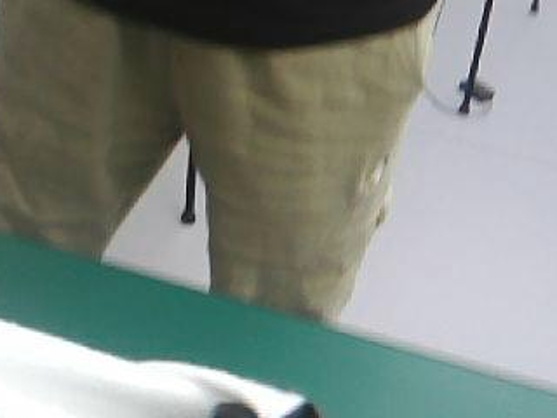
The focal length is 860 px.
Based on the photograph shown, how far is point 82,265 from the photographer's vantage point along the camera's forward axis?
18.51 inches

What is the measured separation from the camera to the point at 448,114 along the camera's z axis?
216.4cm

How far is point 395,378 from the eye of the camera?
44.2cm

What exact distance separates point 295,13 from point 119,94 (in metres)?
0.17

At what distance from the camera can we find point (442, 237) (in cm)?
176.2

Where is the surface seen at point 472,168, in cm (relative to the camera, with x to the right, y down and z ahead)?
(44.5, -9.3, 199.1)

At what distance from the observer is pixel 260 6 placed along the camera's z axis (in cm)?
54.1

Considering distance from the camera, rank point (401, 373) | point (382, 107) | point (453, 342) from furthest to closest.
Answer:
point (453, 342) > point (382, 107) > point (401, 373)

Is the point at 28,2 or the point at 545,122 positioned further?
the point at 545,122

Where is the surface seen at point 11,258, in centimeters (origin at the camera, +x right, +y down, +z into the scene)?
(-14.5, 2.7, 46.4)

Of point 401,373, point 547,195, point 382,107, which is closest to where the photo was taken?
point 401,373

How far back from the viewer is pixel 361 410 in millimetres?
421

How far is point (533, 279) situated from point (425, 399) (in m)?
1.34

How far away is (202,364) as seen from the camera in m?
0.43

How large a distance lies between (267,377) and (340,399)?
38 millimetres

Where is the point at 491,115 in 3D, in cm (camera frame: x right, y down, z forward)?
(53.7, -23.4, 219.6)

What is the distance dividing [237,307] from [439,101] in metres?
1.82

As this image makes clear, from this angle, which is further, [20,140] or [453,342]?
[453,342]

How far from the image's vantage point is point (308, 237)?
0.65 meters

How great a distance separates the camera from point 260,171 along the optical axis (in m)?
0.62

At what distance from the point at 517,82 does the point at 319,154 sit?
1894mm

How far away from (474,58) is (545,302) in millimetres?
772

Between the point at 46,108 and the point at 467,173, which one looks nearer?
the point at 46,108
